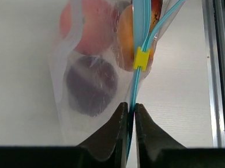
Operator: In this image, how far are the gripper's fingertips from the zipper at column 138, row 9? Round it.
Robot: Distance is 0.06 metres.
